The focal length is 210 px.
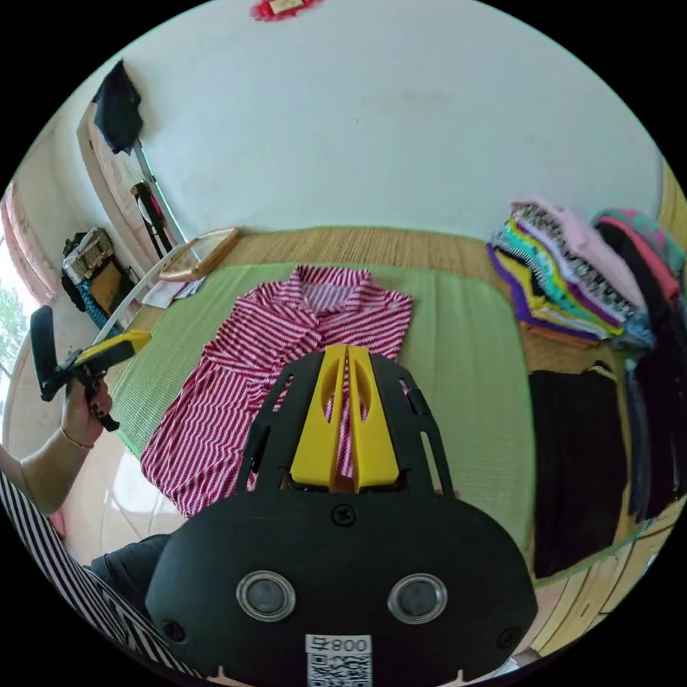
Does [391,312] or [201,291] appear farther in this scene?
[201,291]

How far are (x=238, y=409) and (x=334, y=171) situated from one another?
0.905m

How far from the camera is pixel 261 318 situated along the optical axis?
0.602m

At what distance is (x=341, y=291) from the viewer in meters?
0.628

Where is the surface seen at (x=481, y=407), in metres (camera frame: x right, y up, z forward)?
(0.288, -0.130, 0.368)

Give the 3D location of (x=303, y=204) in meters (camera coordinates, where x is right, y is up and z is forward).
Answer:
(-0.183, 0.642, 0.842)

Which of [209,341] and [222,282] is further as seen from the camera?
[222,282]

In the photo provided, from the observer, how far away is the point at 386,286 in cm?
61.5

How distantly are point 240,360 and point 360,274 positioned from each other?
1.376ft

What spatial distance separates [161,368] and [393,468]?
0.825m

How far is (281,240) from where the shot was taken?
35.70 inches

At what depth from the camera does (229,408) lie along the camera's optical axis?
17.15 inches

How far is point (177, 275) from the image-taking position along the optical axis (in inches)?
32.31

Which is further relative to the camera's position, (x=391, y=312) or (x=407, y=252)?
(x=407, y=252)

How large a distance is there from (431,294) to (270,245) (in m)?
0.755

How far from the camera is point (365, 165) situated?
2.085ft

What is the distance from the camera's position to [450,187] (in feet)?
1.992

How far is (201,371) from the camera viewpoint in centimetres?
50.8

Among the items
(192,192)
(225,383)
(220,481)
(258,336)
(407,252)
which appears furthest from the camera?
(192,192)

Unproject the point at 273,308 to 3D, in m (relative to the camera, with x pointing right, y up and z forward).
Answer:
(-0.215, 0.110, 0.623)

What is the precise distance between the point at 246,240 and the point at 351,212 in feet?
1.913

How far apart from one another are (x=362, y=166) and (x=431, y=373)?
78.8 cm

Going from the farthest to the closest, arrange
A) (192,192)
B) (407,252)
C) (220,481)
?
1. (192,192)
2. (407,252)
3. (220,481)
